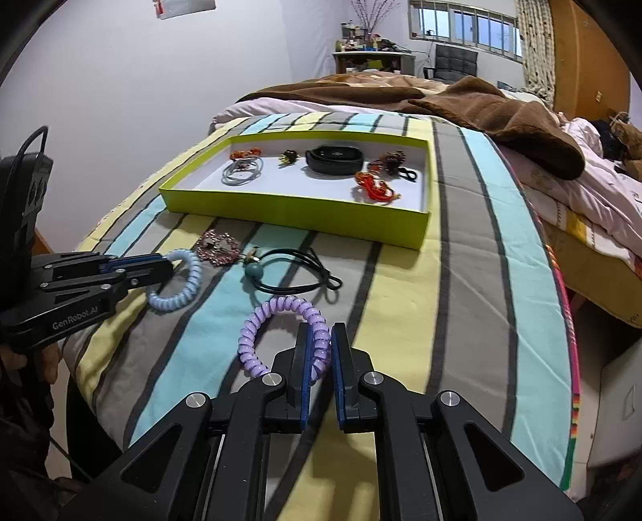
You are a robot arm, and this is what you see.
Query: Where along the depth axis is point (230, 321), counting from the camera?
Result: Maybe 14.8 cm.
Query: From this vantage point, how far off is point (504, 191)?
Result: Roughly 20.8 cm.
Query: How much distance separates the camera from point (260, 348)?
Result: Approximately 13.4 cm.
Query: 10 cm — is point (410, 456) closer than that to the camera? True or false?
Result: True
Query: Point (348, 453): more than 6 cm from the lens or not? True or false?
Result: True
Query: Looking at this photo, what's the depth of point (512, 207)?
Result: Close to 18.9 cm.
